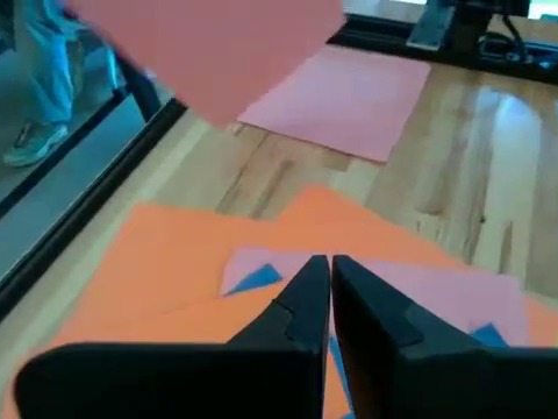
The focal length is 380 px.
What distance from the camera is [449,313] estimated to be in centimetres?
36.4

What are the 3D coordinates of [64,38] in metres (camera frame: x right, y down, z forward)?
(-0.893, -0.709, 1.585)

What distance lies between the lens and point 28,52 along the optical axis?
1.535 metres

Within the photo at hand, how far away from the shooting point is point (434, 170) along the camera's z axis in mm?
477

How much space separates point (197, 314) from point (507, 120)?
0.485m

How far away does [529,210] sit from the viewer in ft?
1.403

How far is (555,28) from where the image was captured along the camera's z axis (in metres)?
0.614

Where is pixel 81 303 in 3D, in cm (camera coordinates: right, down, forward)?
(-21.4, 10.2, 41.1)

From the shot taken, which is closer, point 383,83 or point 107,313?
point 107,313

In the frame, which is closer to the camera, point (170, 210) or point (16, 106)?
point (170, 210)

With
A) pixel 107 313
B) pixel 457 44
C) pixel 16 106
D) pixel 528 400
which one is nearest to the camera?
pixel 528 400

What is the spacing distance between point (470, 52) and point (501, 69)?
0.054 meters

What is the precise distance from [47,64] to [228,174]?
1.487m

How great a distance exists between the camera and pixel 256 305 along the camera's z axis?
38.7 centimetres

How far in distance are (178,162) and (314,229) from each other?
22.0 centimetres

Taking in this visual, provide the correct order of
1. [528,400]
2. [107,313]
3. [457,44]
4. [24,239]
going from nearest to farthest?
[528,400] → [107,313] → [457,44] → [24,239]

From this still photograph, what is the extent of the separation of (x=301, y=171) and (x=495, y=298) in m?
0.266

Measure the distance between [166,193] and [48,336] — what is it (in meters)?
0.206

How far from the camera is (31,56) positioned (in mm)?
1537

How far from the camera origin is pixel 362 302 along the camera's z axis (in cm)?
7.6

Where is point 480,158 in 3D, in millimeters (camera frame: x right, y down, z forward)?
(263, -66, 481)

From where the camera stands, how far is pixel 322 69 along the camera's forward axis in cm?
62.5
